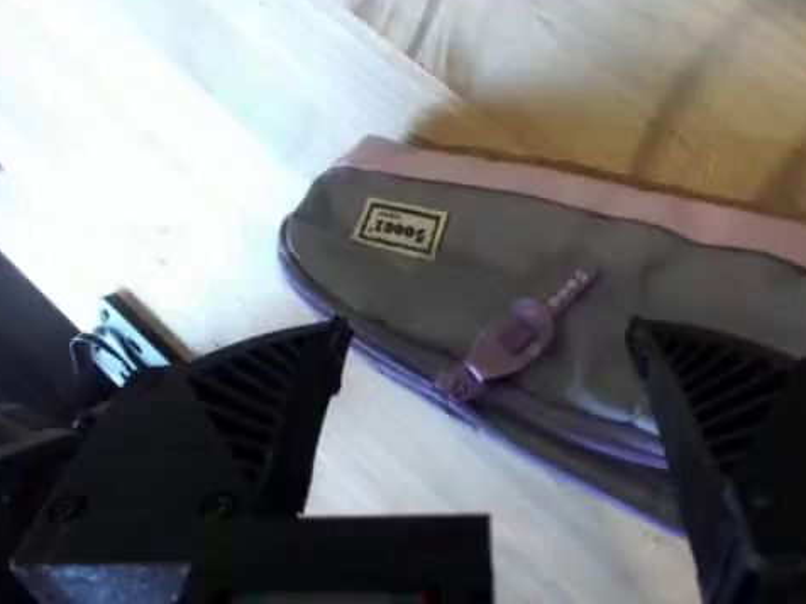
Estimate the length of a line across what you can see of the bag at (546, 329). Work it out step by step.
Actual size: about 10.3 cm
Endpoints: (493, 431), (621, 187)
Size in pixels = sqrt((621 - 493)^2 + (431 - 187)^2) = 276 px
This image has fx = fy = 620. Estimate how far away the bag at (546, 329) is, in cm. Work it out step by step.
Depth = focal length * actual size / size in pixels = 620 * 10.3 / 276 = 23.1 cm
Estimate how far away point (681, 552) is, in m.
0.305
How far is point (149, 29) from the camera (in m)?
0.359
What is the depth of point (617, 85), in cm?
24.6
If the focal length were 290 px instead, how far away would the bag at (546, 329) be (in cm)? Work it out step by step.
Depth = focal length * actual size / size in pixels = 290 * 10.3 / 276 = 10.8 cm
